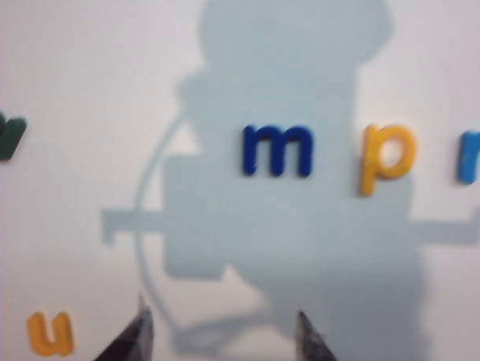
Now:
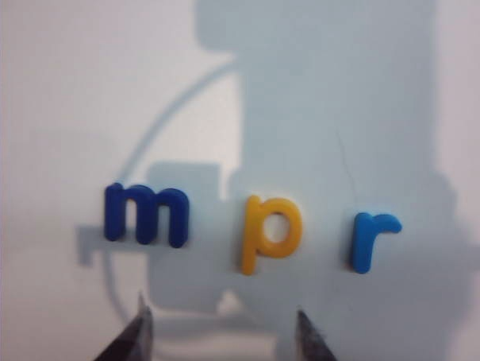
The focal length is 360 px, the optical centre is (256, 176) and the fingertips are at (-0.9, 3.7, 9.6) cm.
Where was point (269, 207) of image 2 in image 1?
[386, 132]
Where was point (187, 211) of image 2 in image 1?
[313, 144]
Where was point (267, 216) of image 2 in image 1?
[384, 140]
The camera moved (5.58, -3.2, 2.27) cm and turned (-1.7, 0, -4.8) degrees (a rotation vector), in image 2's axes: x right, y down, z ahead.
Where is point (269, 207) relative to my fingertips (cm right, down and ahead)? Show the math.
Match in image 1: (386, 132)
Lens distortion: small
With the camera's turn undone = (386, 132) rotated by (1.7, 0, 4.8) degrees = (390, 132)
Parallax in x = 390 - 269 = 121 px
Pixels from centre = 390 - 256 = 134 px
Depth = (focal length * move right - pixels from centre * move ahead) / parallax = (360 * 5.58 - 134 * 2.27) / 121 = (2008.8 - 304.18) / 121 = 1704.62 / 121 = 14.1 cm
Right of the camera = (x - centre x) * depth / focal length = (269 - 256) * 14.1 / 360 = 0.5 cm
Down from the camera = (y - centre y) * depth / focal length = (207 - 176) * 14.1 / 360 = 1.2 cm
Offset = (right, down, depth) - fingertips = (0.5, 1.2, 14.1) - (-0.9, 3.7, 9.6) = (1.4, -2.5, 4.5) cm
Would the fingertips close on that exact spot? no
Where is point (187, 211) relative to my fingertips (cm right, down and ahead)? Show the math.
Match in image 1: (313, 144)
Lens distortion: small
With the camera's turn undone = (313, 144) rotated by (1.7, 0, 4.8) degrees = (316, 138)
Parallax in x = 316 - 187 = 129 px
Pixels from centre = 316 - 256 = 60 px
Depth = (focal length * move right - pixels from centre * move ahead) / parallax = (360 * 5.58 - 60 * 2.27) / 129 = (2008.8 - 136.2) / 129 = 1872.6 / 129 = 14.5 cm
Right of the camera = (x - centre x) * depth / focal length = (187 - 256) * 14.5 / 360 = -2.8 cm
Down from the camera = (y - centre y) * depth / focal length = (211 - 176) * 14.5 / 360 = 1.4 cm
Offset = (right, down, depth) - fingertips = (-2.8, 1.4, 14.5) - (-0.9, 3.7, 9.6) = (-1.9, -2.3, 4.9) cm
Would the fingertips close on that exact spot? no
